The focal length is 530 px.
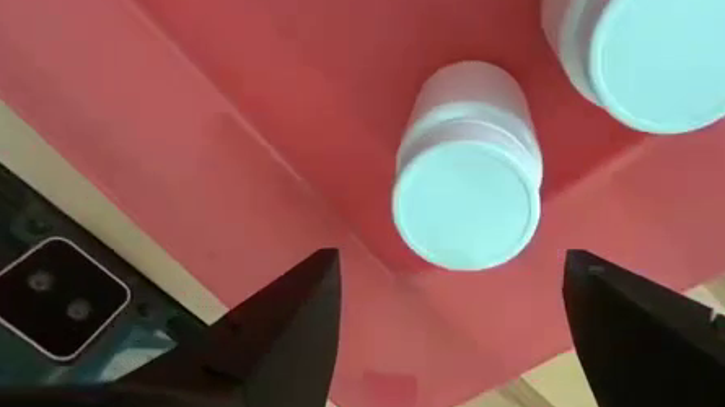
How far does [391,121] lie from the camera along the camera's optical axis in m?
0.20

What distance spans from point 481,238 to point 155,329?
0.19 metres

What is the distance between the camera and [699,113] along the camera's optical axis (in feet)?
0.34

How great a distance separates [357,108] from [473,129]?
0.268 feet

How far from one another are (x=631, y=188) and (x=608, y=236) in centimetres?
2.2

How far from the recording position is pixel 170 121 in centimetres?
19.3

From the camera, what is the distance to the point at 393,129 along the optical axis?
7.83 inches

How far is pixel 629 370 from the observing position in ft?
0.25

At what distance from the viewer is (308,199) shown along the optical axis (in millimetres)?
220

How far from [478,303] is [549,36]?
0.10 metres

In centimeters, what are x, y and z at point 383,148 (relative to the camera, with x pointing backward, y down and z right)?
(-20.4, -2.1, 0.9)

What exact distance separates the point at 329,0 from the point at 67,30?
0.277 ft

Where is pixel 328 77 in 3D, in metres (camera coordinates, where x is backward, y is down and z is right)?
(-0.195, -0.047, -0.012)

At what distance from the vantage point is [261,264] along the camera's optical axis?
0.637 ft

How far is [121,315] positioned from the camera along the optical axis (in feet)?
0.79

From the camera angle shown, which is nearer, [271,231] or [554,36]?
[554,36]

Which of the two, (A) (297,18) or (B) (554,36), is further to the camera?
(A) (297,18)

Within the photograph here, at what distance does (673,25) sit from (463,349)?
0.394ft

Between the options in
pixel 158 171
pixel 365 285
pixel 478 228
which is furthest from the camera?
pixel 365 285

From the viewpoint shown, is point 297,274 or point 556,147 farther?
point 556,147

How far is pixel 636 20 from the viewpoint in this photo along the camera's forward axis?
9.9cm

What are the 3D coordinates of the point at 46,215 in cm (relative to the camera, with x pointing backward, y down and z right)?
(-24.5, 0.5, -13.9)

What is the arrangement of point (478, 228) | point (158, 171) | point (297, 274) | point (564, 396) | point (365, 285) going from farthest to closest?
1. point (564, 396)
2. point (365, 285)
3. point (158, 171)
4. point (478, 228)
5. point (297, 274)
